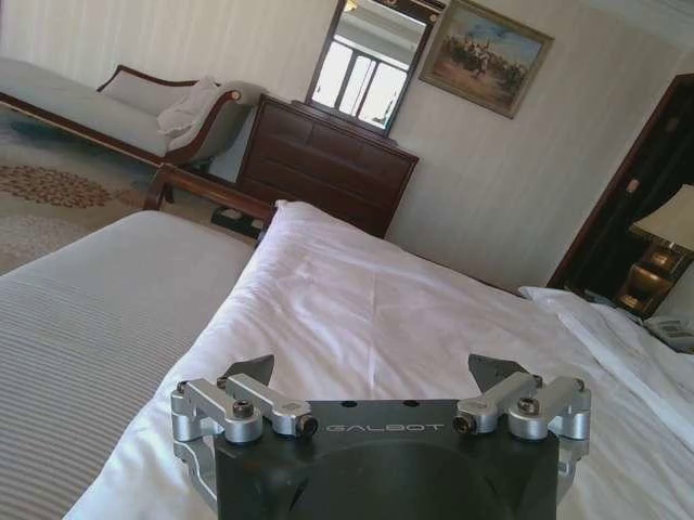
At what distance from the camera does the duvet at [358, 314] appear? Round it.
Around 3 ft.
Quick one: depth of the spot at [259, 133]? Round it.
Looks like 10 ft.
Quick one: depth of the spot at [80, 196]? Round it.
The camera is 8 ft from the spot at [80, 196].
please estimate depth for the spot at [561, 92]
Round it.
Approximately 11 ft.
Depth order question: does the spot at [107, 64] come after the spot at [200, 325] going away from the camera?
yep
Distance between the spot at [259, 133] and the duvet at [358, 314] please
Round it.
Approximately 8 ft.
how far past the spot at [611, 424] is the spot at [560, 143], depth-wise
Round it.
Approximately 8 ft.
